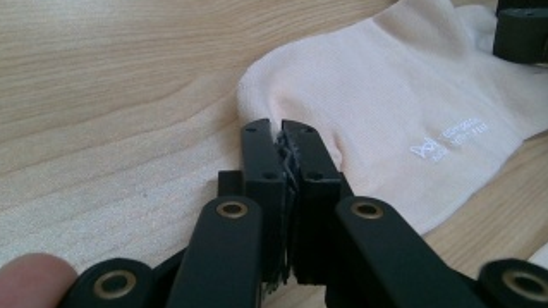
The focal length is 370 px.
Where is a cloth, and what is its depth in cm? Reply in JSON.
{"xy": [425, 109], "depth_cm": 15.0}
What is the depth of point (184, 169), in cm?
11.0
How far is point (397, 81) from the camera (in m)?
0.154
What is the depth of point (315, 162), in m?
0.083
